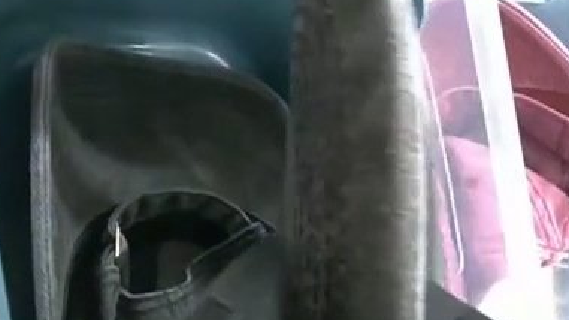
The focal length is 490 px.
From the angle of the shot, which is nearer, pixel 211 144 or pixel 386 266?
pixel 386 266

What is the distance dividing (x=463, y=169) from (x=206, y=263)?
0.133 meters

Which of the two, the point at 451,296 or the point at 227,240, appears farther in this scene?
the point at 227,240

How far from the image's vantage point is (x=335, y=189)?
64 mm

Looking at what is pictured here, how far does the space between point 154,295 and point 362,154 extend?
0.584ft

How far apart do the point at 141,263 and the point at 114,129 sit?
0.203 feet

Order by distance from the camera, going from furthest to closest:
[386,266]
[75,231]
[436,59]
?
[436,59] > [75,231] > [386,266]

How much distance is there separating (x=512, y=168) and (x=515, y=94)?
0.125m

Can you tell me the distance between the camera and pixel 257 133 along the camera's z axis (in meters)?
0.265

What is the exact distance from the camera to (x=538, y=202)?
0.999 ft

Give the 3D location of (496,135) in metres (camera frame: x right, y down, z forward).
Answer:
(0.091, -0.010, 0.205)

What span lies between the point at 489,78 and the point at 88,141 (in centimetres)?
17.2

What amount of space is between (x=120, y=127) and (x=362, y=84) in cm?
17.9

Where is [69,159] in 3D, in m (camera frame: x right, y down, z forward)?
(-0.087, 0.000, 0.197)

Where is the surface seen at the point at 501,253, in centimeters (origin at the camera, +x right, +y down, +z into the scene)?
(9.7, 4.2, 21.3)

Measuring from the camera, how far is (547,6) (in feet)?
1.125

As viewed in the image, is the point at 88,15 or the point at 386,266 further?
the point at 88,15

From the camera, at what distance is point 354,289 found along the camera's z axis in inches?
2.44

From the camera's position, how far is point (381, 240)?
6.1 cm

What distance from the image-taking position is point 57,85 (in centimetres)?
19.5

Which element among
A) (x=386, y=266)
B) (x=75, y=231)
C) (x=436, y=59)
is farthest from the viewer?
(x=436, y=59)

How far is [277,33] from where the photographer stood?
256mm

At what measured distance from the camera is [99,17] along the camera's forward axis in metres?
0.210
